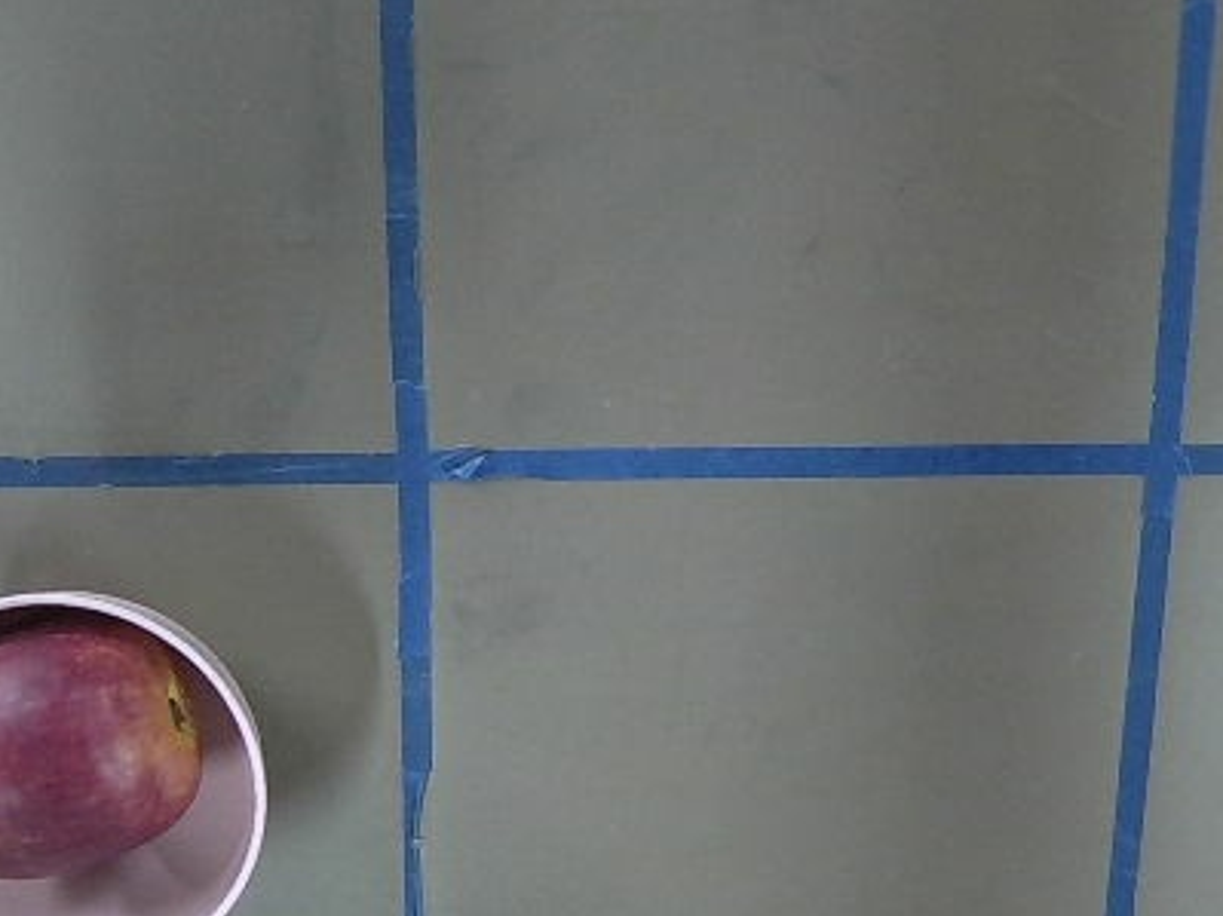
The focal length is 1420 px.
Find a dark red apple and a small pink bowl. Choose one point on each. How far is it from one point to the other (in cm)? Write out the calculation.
Dark red apple: pixel (53, 730), depth ≈ 39.5 cm
Small pink bowl: pixel (133, 914), depth ≈ 44.2 cm
Difference across the image ≈ 6.3 cm
Depth difference = 44.2 - 39.5 = 4.7 cm
Total distance = √(difference across the image² + depth difference²) = √(6.3² + 4.7²) = 7.9 cm
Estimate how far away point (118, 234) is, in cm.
42.8
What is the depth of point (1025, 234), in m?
0.429
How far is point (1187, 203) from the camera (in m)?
0.427
